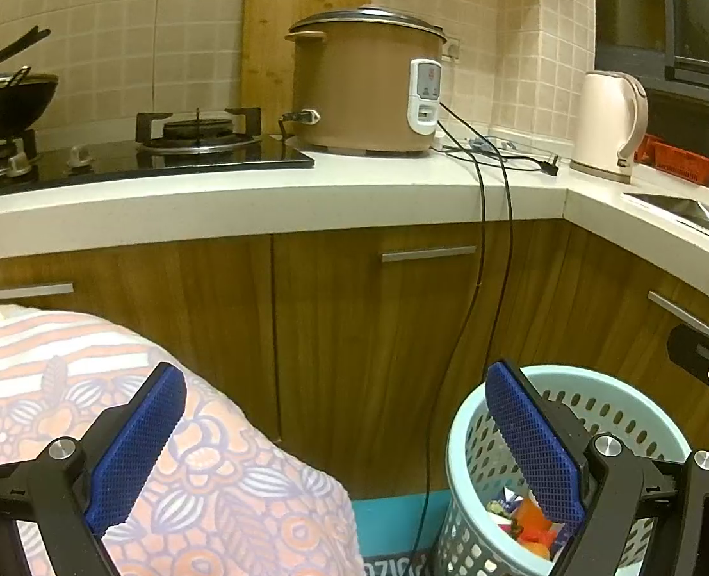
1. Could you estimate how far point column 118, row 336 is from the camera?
Around 0.302 m.
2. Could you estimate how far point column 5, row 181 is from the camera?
Around 0.346 m.
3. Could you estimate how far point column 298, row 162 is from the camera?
Around 0.461 m.
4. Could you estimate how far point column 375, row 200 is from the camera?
Around 0.426 m.
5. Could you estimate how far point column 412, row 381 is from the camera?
Around 0.608 m.
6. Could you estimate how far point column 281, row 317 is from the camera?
Around 0.469 m.
